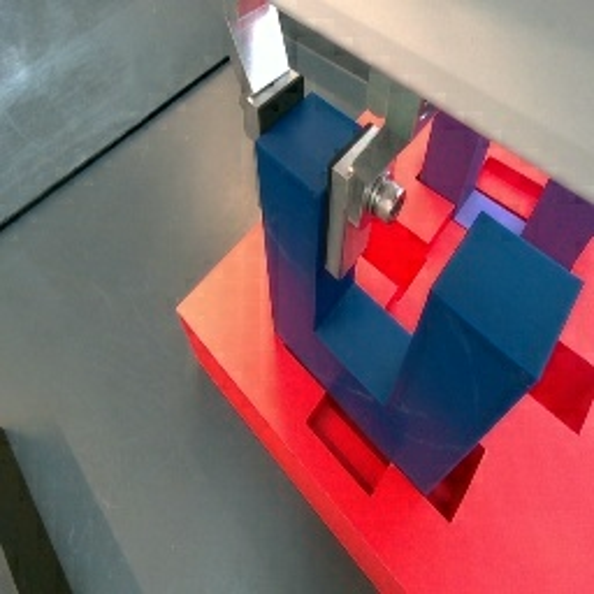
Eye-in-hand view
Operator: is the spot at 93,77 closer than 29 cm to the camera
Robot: No
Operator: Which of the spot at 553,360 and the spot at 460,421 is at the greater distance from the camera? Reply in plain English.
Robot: The more distant is the spot at 553,360.
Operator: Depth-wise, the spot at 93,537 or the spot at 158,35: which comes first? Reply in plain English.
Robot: The spot at 93,537 is closer to the camera.
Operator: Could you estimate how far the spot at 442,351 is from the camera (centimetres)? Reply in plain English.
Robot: About 10.8 cm.
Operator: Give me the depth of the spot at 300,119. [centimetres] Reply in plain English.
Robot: Close to 13.2 cm.
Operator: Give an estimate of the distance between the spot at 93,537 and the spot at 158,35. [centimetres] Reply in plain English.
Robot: About 37.4 cm apart.
